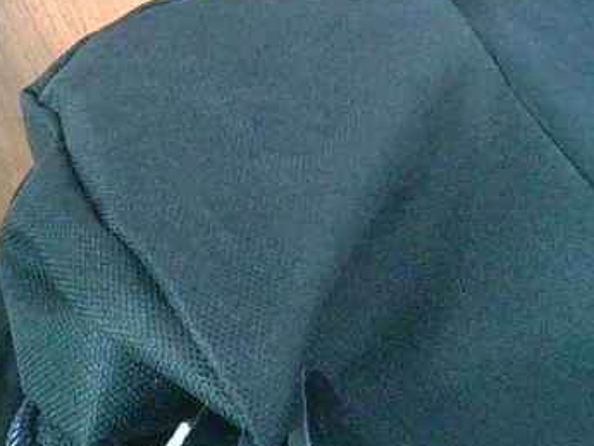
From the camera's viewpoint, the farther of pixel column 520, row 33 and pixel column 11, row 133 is pixel column 11, row 133.
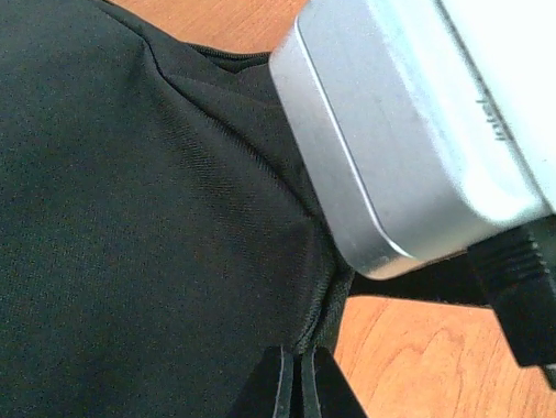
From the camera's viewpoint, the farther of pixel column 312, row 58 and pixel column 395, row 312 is pixel column 395, row 312.
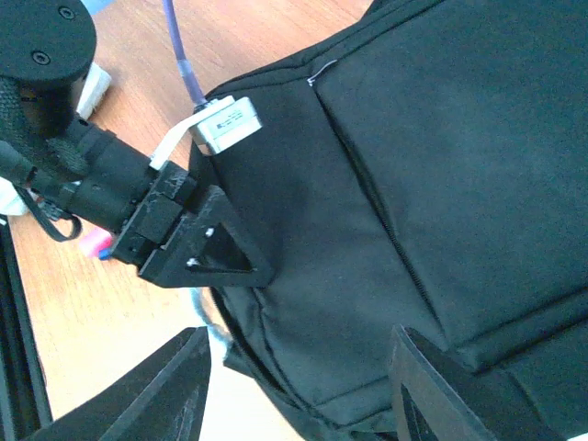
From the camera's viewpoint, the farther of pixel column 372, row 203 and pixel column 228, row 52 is pixel column 228, row 52.
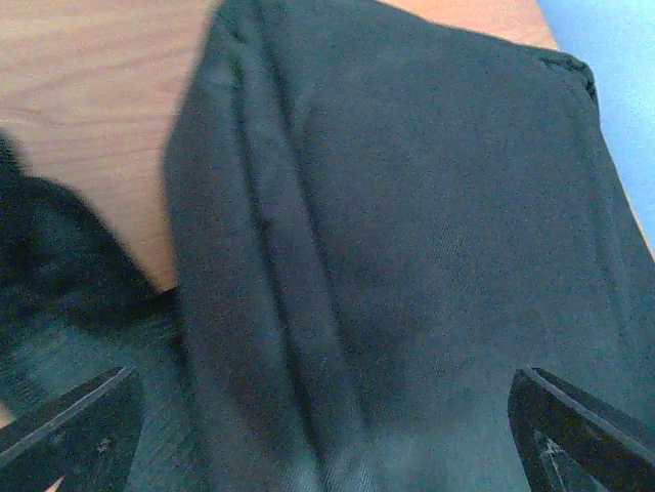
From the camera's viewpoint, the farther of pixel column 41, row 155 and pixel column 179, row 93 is pixel column 179, row 93.
